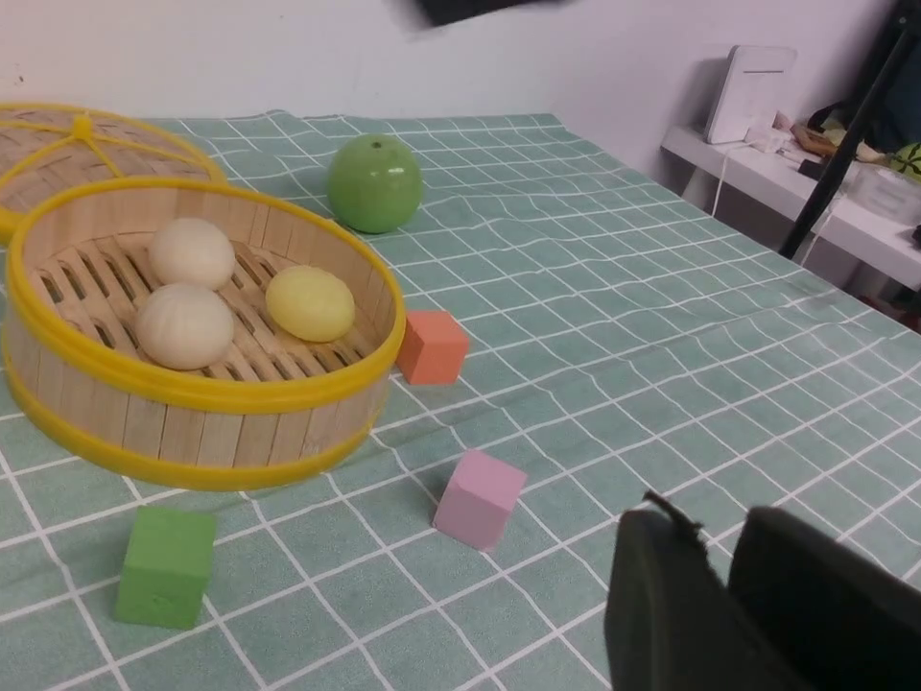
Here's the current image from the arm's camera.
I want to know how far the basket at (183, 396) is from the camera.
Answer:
40.2 centimeters.
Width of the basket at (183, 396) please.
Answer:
Around 19.8 centimeters, I'd say.
